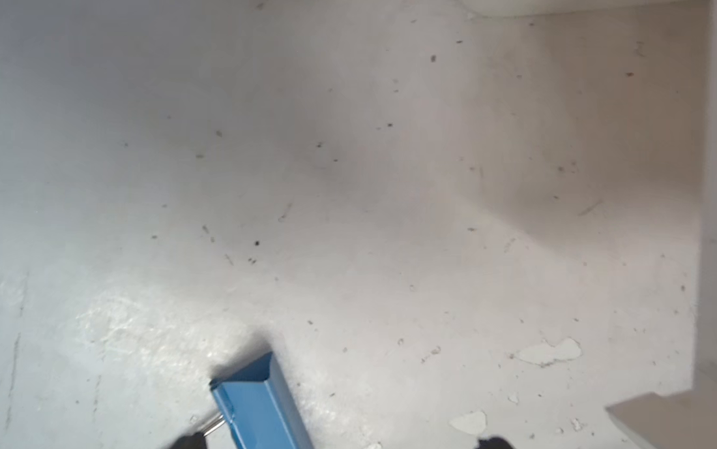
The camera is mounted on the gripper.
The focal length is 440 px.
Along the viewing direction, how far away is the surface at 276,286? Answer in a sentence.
The depth of the surface at 276,286 is 6.6 in.
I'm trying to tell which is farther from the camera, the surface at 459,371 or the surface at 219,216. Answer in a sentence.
Of the pair the surface at 459,371 and the surface at 219,216, the one farther out is the surface at 459,371.
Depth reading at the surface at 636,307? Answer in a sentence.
In camera coordinates, the surface at 636,307 has a depth of 8.5 in.
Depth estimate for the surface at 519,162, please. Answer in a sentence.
The range from the camera to the surface at 519,162 is 7.3 in.
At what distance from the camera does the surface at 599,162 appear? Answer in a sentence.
The photo places the surface at 599,162 at a depth of 7.7 in.
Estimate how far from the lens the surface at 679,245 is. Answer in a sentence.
Seen from the camera, the surface at 679,245 lies at a depth of 8.5 in.
